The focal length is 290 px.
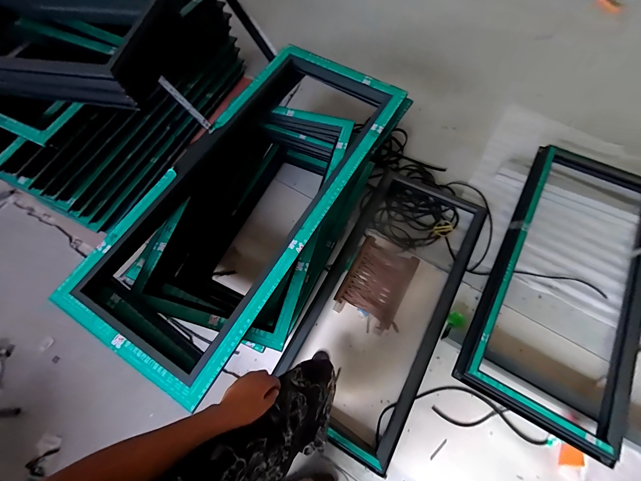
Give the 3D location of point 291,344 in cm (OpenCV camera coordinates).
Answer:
(-13.4, 47.6, 133.9)

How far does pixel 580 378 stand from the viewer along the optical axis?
127.1 cm

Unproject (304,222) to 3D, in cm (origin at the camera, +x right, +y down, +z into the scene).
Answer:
(-5.4, -5.9, 97.0)

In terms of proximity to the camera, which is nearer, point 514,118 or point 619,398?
point 619,398

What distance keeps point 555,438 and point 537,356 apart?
316 mm

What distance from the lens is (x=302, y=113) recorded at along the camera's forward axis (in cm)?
133.6

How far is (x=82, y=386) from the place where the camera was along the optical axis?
4.640 ft

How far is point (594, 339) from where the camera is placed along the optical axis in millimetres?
1350

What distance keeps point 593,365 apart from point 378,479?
3.394ft

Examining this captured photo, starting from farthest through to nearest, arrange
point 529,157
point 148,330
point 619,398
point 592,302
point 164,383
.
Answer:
point 529,157 → point 592,302 → point 619,398 → point 148,330 → point 164,383

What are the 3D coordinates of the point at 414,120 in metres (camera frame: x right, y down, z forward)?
(0.604, -0.770, 1.877)

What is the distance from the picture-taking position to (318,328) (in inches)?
53.66

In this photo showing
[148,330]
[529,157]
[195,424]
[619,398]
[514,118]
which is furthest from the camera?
[514,118]

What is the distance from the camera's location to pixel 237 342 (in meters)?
0.84

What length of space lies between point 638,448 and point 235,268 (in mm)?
1837

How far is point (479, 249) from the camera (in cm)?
153.8

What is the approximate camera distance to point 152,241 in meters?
1.12

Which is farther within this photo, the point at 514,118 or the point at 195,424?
the point at 514,118

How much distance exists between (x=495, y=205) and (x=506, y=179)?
17.4 centimetres

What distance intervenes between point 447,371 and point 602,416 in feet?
1.80

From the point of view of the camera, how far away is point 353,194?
151.9cm

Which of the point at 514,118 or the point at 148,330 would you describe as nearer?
the point at 148,330

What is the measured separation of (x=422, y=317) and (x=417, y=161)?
3.026ft
